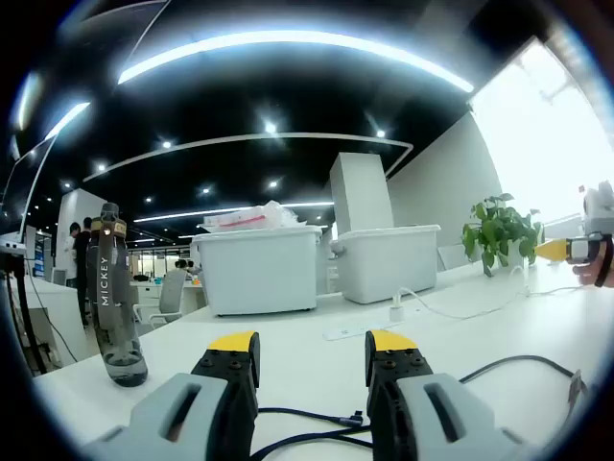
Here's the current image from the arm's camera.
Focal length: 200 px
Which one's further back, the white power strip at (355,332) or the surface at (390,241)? The surface at (390,241) sits farther back.
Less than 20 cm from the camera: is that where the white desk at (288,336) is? No.
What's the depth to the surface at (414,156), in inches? It's 134.6 in away.
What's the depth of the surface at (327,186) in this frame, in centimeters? About 467.5 cm.
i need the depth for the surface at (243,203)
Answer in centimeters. Close to 495.8 cm.
